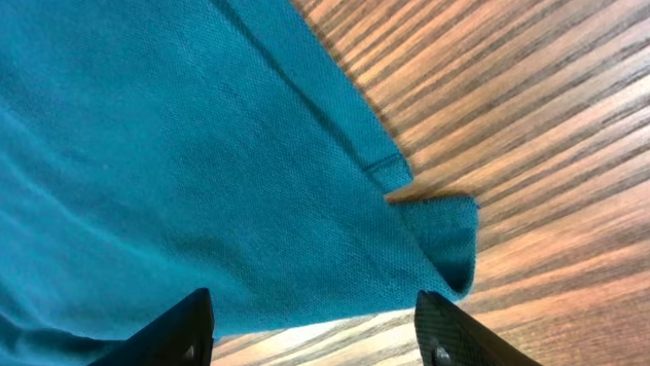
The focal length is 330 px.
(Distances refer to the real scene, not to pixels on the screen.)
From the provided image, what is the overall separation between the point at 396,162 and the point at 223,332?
0.119m

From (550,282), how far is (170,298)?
0.177m

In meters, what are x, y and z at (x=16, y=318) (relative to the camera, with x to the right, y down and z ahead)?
(-0.210, 0.092, 0.224)

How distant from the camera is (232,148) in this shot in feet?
0.431

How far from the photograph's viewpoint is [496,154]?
0.110m

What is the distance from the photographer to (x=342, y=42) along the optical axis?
10.7 cm

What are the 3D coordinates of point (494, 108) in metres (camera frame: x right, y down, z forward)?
(0.053, -0.023, 0.105)

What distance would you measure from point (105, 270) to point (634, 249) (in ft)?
0.779

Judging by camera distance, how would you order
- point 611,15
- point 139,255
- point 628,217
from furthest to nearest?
1. point 139,255
2. point 628,217
3. point 611,15

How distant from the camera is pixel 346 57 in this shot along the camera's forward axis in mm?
109

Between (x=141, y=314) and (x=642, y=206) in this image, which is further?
(x=141, y=314)

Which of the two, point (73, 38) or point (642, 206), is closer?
point (642, 206)

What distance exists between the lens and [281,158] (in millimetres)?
127

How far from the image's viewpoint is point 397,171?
117mm

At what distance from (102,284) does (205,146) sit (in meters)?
0.119

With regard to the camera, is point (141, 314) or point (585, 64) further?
point (141, 314)

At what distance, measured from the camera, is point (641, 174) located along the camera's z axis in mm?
103

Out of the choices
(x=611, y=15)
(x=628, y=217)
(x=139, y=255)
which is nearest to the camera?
(x=611, y=15)

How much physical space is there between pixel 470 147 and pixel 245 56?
0.083 metres

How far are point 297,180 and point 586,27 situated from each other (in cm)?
10.0

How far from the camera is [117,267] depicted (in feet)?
0.582

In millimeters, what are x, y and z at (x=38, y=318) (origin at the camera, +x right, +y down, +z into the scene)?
(-190, 90, 218)

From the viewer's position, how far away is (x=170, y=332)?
2.61 inches
